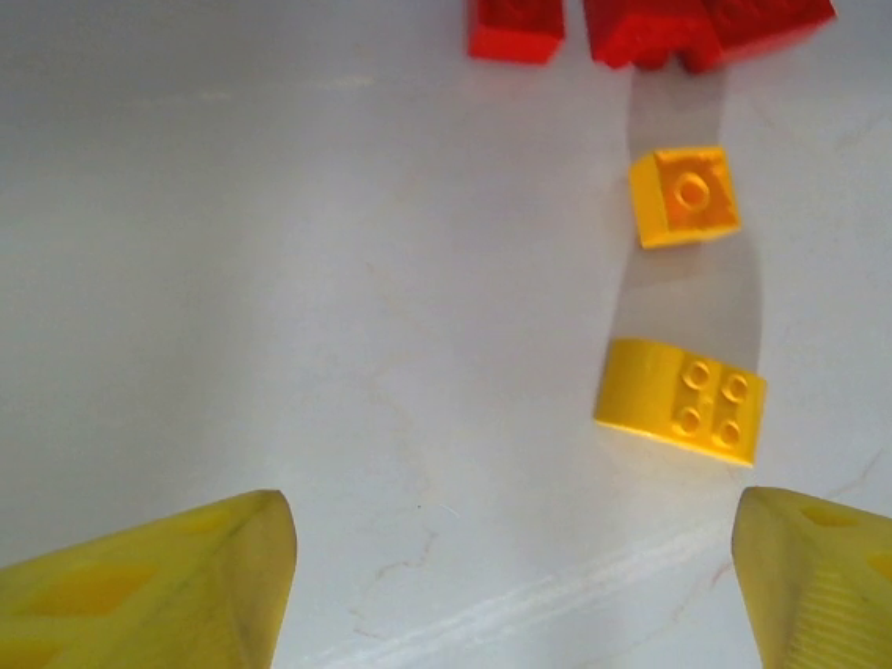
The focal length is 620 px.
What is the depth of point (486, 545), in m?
0.202
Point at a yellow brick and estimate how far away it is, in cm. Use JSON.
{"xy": [680, 402], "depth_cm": 20.9}
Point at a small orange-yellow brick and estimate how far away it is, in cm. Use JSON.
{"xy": [685, 197], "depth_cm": 22.0}
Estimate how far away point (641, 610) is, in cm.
21.4
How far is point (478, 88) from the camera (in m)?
0.226
